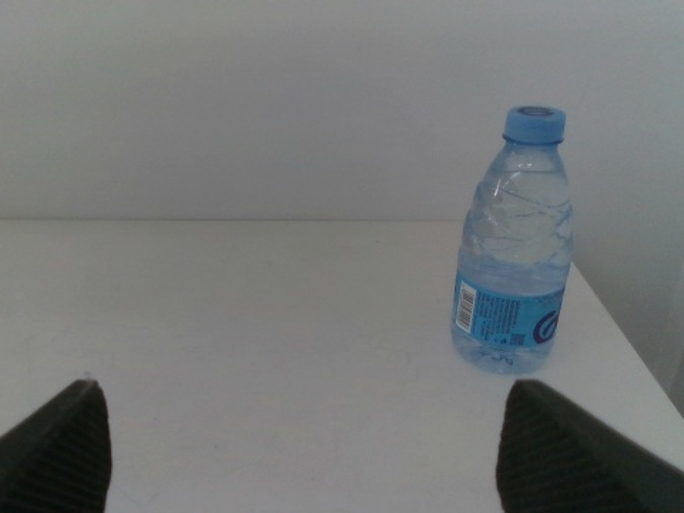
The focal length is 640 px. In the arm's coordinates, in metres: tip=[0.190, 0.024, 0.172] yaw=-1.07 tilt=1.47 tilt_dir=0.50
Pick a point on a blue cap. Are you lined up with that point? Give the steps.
Blue cap: at (535, 123)
Going straight down, the gripper lands: below the image
Offset right in the image ~ 0.135 m
Offset up in the image ~ 0.255 m
Image right, in the arm's axes = (cos(yaw), sin(yaw)) = (cos(-1.07), sin(-1.07)) = (0.480, -0.877)
Image up, in the arm's axes = (-sin(yaw), cos(yaw)) = (0.877, 0.480)
Move = offset right * image right + offset up * image up = 0.135 * (0.480, -0.877) + 0.255 * (0.877, 0.480) = (0.288, 0.004) m
Goal = tip + move = (0.190, 0.024) + (0.288, 0.004) = (0.478, 0.028) m
Length of the move = sqrt(0.288**2 + 0.004**2) = 0.288 m
Lined up (within 0.02 m)? 0.288 >= 0.02, so no
